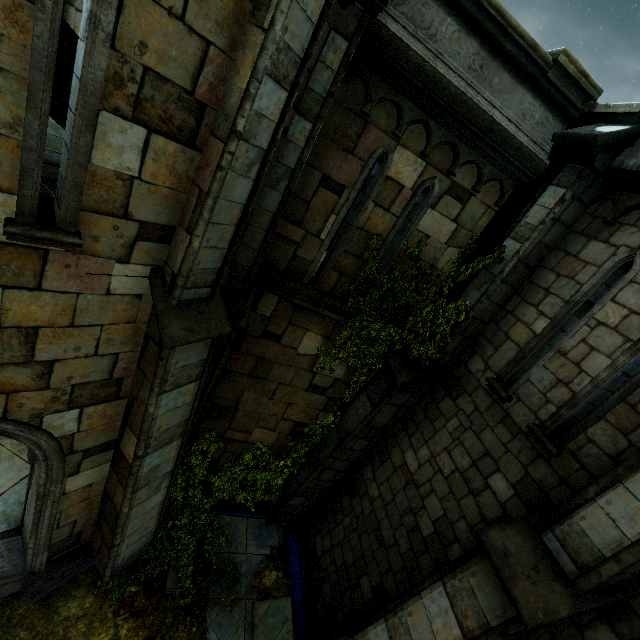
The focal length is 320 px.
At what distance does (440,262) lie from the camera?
6.06 metres

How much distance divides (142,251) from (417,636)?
574cm

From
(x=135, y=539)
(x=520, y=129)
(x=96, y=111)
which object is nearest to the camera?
(x=96, y=111)

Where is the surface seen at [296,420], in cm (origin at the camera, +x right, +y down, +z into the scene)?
(-53, 228, 725)

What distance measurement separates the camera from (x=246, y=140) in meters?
3.23

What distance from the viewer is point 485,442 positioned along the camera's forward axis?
16.4 feet

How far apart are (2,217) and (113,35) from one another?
1681 millimetres

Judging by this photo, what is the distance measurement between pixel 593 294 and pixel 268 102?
15.9ft

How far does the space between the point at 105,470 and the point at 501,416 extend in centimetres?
635

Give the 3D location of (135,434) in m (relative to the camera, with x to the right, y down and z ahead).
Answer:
(-2.66, 1.65, 4.62)

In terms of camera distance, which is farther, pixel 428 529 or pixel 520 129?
pixel 428 529

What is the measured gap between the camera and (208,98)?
302cm

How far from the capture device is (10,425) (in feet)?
11.8

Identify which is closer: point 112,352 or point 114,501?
point 112,352

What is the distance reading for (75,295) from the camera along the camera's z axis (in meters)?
3.33

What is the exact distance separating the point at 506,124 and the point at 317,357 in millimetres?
4951

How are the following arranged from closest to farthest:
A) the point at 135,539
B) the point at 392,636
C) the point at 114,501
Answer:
the point at 392,636 < the point at 114,501 < the point at 135,539

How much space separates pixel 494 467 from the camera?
4754 mm

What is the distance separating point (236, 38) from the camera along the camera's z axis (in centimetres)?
286

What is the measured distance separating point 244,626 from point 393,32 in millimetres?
9917

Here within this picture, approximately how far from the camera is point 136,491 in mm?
4988

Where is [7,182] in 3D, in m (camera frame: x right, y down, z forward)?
(-2.46, -1.08, 2.52)
